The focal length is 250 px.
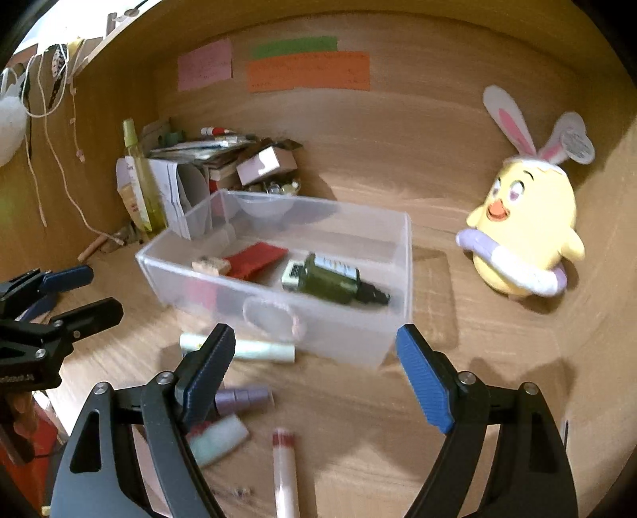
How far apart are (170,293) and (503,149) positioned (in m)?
0.477

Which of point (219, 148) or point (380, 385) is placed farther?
point (219, 148)

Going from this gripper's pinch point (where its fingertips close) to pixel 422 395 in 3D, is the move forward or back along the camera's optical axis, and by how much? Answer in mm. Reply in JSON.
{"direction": "back", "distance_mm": 51}

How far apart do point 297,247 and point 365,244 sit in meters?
0.092

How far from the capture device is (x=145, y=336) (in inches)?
8.65

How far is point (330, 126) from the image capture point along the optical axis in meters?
0.339

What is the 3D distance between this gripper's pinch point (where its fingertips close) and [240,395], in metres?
0.090

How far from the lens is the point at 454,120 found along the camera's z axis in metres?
0.262

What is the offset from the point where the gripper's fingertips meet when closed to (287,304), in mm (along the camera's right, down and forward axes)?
(-20, -9, 43)

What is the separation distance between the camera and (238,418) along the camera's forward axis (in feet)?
0.506

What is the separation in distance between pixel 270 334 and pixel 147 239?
1.074 feet

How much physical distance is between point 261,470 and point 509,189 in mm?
362

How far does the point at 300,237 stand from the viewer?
1.068ft

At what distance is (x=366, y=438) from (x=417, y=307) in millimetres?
153

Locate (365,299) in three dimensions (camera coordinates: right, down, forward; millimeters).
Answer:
(52, 34, 240)

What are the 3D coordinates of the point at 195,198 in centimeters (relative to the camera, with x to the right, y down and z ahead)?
(-18.2, -10.2, 33.8)

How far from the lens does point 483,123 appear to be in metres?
0.244

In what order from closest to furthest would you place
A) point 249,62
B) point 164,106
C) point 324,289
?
1. point 324,289
2. point 249,62
3. point 164,106

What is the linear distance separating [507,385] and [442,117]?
0.343m

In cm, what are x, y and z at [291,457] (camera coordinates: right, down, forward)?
(-1.6, 13.3, 13.2)

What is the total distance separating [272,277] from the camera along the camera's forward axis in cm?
29.1

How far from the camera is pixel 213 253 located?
320 millimetres

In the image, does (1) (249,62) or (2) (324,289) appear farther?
(1) (249,62)

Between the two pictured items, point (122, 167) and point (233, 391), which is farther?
point (122, 167)

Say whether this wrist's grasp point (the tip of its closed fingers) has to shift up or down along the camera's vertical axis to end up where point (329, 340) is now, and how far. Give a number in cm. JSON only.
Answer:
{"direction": "down", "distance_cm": 2.3}

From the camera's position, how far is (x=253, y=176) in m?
0.351

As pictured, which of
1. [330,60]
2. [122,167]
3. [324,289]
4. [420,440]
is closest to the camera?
[420,440]
